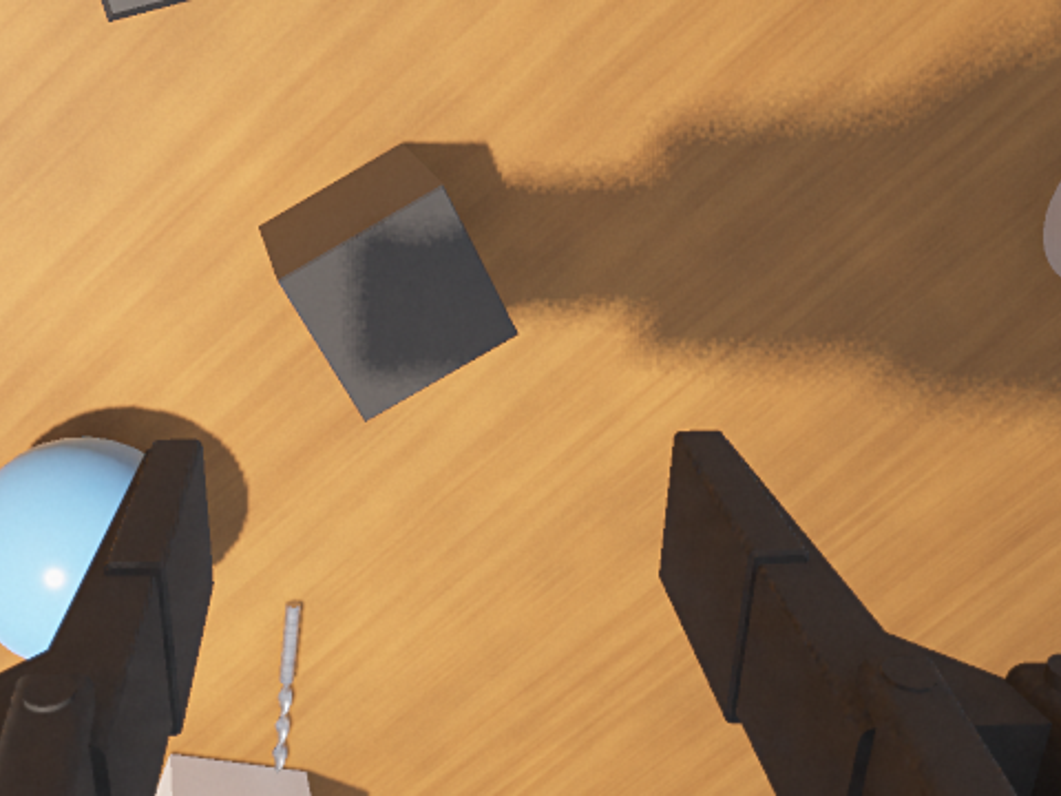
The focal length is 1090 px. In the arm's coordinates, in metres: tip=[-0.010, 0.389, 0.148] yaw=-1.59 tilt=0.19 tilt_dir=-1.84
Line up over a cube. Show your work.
Cube: at (387, 279)
Going straight down, the gripper lands at: (326, 277)
Offset right in the picture ≈ 0.013 m
Offset up in the picture ≈ -0.002 m
Picture right, in the arm's axes = (cos(yaw), sin(yaw)) = (cos(-1.59), sin(-1.59)) = (-0.019, -1.000)
Picture up, in the arm's axes = (-sin(yaw), cos(yaw)) = (1.000, -0.019)
Move = offset right × picture right + offset up × picture up = 0.013 × (-0.019, -1.000) + (-0.002) × (1.000, -0.019) = (-0.002, -0.013) m
New position = tip + move = (-0.010, 0.389) + (-0.002, -0.013) = (-0.012, 0.376) m
Distance to move = √((-0.002)² + (-0.013)²) = 0.013 m
Lined up to begin with (within 0.02 m)? 0.013 < 0.02, so yes
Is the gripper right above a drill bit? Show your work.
Drill bit: at (286, 679)
Going straight down, the gripper lands at: (326, 277)
Offset right in the picture ≈ -0.011 m
Offset up in the picture ≈ -0.142 m
Picture right, in the arm's axes = (cos(yaw), sin(yaw)) = (cos(-1.59), sin(-1.59)) = (-0.019, -1.000)
Picture up, in the arm's axes = (-sin(yaw), cos(yaw)) = (1.000, -0.019)
Move = offset right × picture right + offset up × picture up = -0.011 × (-0.019, -1.000) + (-0.142) × (1.000, -0.019) = (-0.142, 0.014) m
New position = tip + move = (-0.010, 0.389) + (-0.142, 0.014) = (-0.152, 0.403) m
Distance to move = √((-0.142)² + 0.014²) = 0.143 m
Lined up (within 0.02 m)? 0.143 ≥ 0.02, so no
